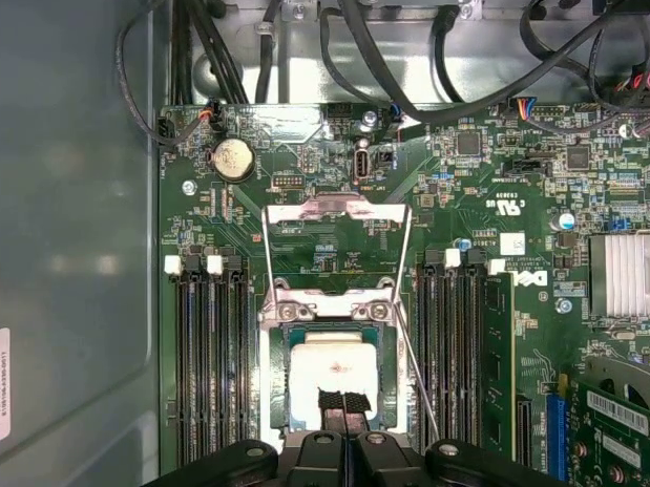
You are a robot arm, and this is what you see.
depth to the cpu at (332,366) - 0.21 m.
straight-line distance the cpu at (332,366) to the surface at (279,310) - 0.04 m.
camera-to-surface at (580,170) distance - 0.22 m.
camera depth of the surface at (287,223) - 0.22 m.
